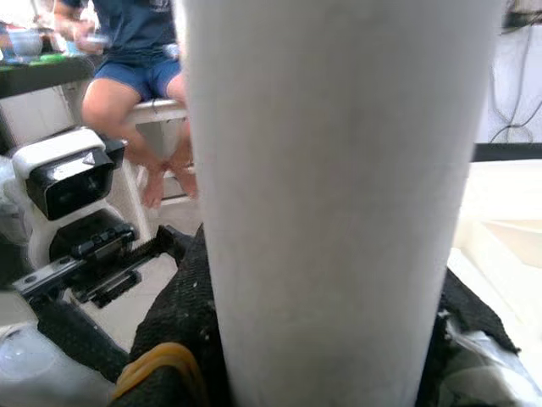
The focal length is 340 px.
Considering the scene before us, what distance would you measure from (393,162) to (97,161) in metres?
0.185

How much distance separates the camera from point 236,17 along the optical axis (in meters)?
0.043

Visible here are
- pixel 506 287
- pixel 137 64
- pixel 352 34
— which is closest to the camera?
pixel 352 34

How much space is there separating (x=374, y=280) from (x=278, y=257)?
16 millimetres

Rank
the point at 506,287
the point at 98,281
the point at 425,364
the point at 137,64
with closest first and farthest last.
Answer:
the point at 425,364 < the point at 98,281 < the point at 506,287 < the point at 137,64

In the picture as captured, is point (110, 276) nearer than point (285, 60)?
No

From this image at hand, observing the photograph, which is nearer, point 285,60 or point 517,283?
point 285,60

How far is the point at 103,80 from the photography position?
102.3 centimetres

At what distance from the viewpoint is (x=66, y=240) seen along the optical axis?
0.198m

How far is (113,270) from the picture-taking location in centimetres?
20.3

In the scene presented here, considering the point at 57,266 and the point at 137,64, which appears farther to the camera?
the point at 137,64

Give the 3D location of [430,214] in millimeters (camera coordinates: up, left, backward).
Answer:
(-2, -25, -54)

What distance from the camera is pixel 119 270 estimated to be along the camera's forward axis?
0.205m

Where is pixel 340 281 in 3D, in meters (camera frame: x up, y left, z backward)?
(-0.013, -0.011, -0.056)

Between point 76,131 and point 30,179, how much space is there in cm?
3.8

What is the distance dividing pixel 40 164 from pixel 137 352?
16.4cm

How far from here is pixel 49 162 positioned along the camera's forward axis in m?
0.182

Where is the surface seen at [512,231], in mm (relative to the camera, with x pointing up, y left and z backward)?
(-27, -213, -300)

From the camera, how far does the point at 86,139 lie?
0.649ft

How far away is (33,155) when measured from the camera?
0.596 ft

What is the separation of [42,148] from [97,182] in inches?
1.27

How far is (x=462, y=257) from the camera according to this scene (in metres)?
0.308
